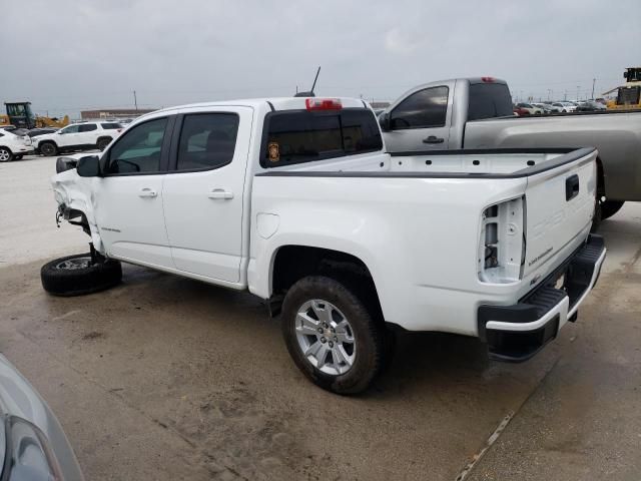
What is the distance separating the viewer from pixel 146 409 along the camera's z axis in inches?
129

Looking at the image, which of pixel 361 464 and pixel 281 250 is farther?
pixel 281 250

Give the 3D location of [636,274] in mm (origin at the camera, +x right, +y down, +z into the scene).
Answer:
(3138, 333, 5273)

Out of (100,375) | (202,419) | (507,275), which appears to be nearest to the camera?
(507,275)

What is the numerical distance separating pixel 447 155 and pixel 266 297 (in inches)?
75.6

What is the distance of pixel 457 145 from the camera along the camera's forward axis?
6.98 m

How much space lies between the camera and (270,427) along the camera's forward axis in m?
3.05

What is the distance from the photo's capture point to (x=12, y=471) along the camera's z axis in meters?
1.43

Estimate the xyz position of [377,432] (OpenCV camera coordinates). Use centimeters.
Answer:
(32, 107, 296)

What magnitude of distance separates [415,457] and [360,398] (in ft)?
2.05

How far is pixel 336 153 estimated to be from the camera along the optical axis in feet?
13.7

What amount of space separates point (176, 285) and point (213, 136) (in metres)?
2.29

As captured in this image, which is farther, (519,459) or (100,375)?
(100,375)

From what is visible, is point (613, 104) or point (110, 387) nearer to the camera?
point (110, 387)

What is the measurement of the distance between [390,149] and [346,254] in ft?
15.5

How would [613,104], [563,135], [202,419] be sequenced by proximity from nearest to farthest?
[202,419]
[563,135]
[613,104]

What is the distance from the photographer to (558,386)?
333 centimetres

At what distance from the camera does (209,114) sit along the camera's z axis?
12.9 ft

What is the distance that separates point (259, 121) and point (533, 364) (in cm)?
249

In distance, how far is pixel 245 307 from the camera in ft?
16.3

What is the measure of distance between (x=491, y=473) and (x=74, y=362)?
2.98 meters

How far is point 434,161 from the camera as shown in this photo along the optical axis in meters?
4.44

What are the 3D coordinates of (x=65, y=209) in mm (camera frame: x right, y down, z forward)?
(-2612, -313, 5441)
